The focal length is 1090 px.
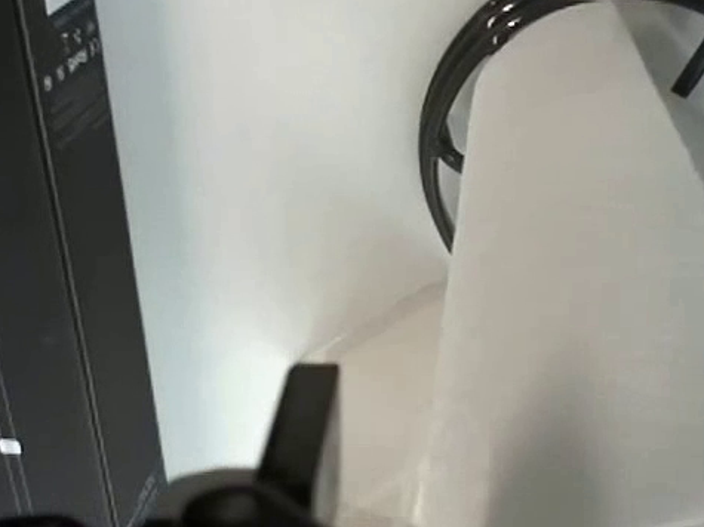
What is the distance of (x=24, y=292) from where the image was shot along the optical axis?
0.468 meters

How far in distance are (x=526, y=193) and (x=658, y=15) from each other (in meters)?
0.175

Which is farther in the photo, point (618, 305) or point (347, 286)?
point (347, 286)

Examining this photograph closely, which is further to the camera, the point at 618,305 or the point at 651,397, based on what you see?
the point at 618,305

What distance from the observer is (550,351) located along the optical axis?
22.2 cm

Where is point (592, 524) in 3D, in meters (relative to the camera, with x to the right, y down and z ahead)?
(0.040, 0.043, 0.176)

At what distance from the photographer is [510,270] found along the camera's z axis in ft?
0.856

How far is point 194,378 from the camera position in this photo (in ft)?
1.846

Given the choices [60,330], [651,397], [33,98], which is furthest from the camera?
[60,330]

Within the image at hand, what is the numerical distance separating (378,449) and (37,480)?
186mm

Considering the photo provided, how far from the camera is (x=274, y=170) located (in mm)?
498

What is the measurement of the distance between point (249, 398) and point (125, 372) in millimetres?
70

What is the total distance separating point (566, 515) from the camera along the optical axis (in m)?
0.181

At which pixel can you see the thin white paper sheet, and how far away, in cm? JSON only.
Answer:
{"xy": [611, 321], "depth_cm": 22.1}

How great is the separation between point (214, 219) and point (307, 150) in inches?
2.33

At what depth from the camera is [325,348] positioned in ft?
1.770

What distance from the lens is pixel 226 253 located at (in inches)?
20.58

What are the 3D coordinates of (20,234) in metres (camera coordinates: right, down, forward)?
(-0.134, -0.012, 0.454)
